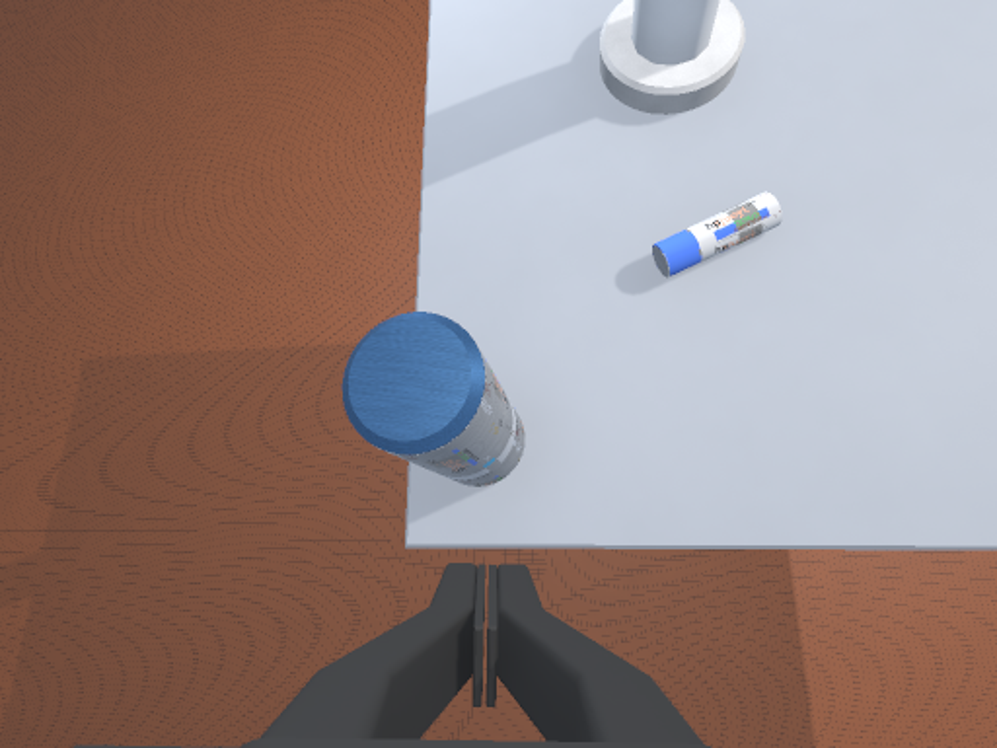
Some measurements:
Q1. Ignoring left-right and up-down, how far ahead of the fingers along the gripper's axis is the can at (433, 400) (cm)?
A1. around 5.8 cm

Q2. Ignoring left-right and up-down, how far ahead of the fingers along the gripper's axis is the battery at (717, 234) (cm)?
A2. around 18.3 cm

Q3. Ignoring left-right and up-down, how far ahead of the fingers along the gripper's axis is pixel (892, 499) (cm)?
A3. around 14.2 cm

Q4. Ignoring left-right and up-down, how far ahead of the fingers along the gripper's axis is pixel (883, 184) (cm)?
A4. around 19.8 cm

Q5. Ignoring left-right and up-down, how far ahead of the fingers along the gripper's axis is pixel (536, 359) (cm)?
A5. around 19.8 cm

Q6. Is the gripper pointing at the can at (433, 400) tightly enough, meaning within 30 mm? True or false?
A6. false

